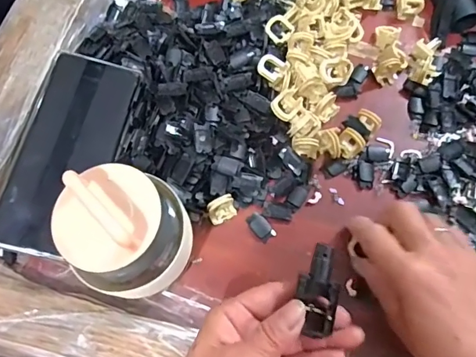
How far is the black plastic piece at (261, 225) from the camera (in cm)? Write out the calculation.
Opposite edges: (251, 214), (269, 238)
Real size: about 2.4 cm
Size in the image = sqrt((269 - 251)^2 + (238 - 214)^2) = 30 px
Focal length: about 430 px
Depth = focal length * real size / size in the image = 430 * 2.4 / 30 = 34.4 cm
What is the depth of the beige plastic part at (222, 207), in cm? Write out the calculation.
Opposite edges: (207, 216), (234, 202)
Real size: about 2.3 cm
Size in the image = sqrt((234 - 207)^2 + (216 - 202)^2) = 30 px
Depth = focal length * real size / size in the image = 430 * 2.3 / 30 = 33.0 cm
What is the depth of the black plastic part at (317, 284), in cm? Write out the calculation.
Opposite edges: (325, 244), (310, 337)
Real size: about 5.9 cm
Size in the image = sqrt((325 - 310)^2 + (337 - 244)^2) = 94 px
Depth = focal length * real size / size in the image = 430 * 5.9 / 94 = 27.0 cm
